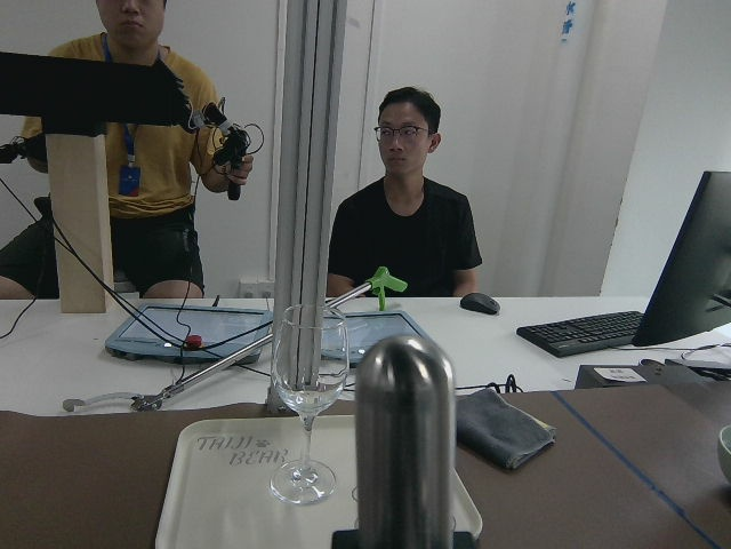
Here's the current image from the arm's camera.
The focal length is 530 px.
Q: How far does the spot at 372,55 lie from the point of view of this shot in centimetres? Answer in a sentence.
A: The camera sees the spot at 372,55 at a depth of 251.3 cm.
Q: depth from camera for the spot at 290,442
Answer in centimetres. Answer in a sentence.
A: The spot at 290,442 appears at a camera distance of 64.2 cm.
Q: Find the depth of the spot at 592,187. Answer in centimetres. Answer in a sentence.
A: From the viewpoint of this photo, the spot at 592,187 is 237.7 cm away.
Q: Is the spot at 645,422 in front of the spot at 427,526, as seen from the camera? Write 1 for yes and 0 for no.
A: 0
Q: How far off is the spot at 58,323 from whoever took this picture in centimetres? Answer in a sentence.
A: The spot at 58,323 is at a depth of 116.2 cm.
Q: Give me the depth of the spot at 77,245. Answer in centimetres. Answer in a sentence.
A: The depth of the spot at 77,245 is 118.3 cm.
